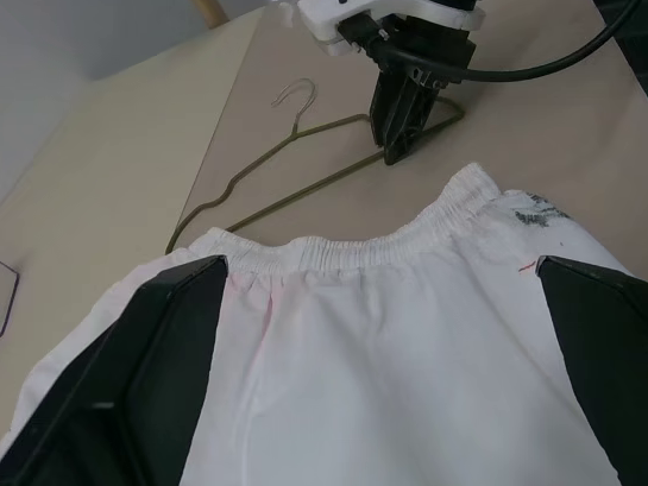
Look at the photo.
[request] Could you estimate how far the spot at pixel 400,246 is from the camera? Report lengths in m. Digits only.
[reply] 0.291
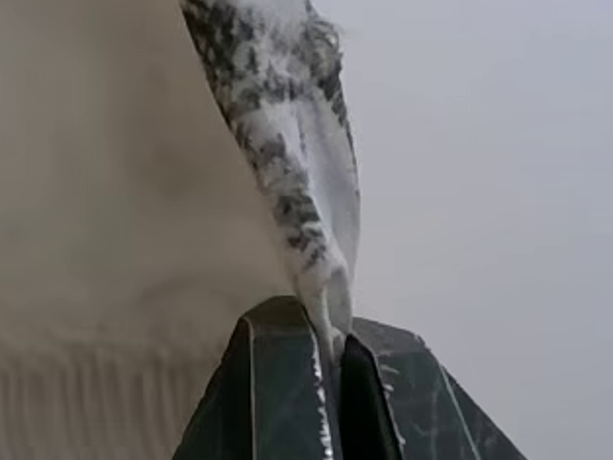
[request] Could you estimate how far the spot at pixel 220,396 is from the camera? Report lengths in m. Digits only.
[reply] 0.074
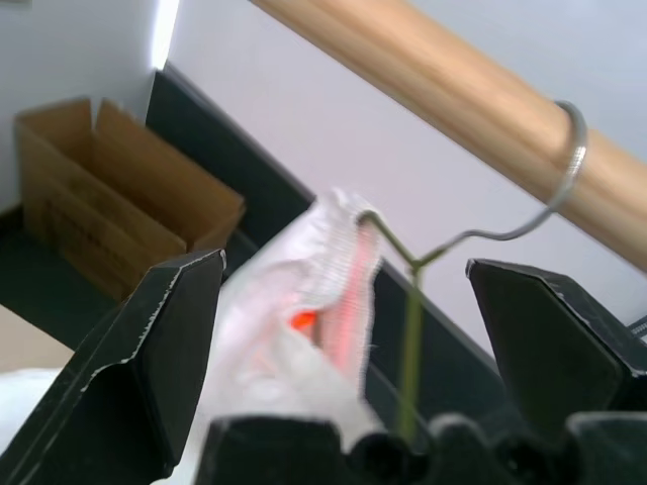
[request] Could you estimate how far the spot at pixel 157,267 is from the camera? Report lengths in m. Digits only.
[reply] 0.079
